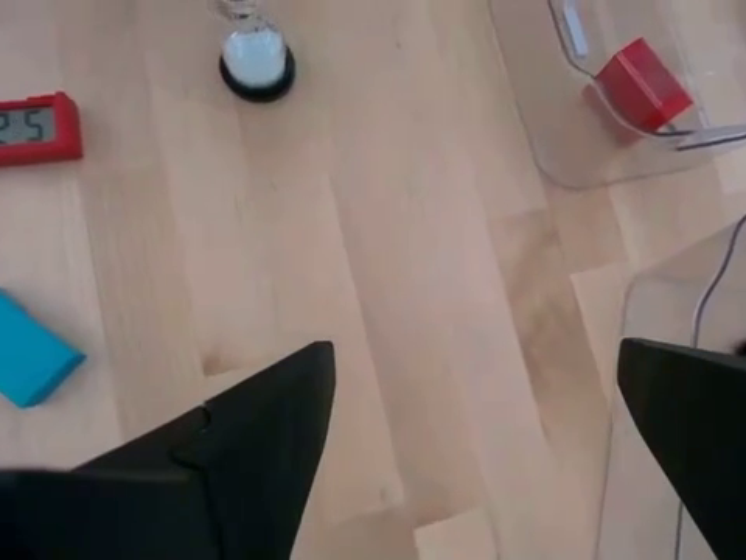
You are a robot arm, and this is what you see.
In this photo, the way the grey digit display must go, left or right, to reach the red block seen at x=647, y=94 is right.
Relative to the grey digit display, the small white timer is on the right in the image.
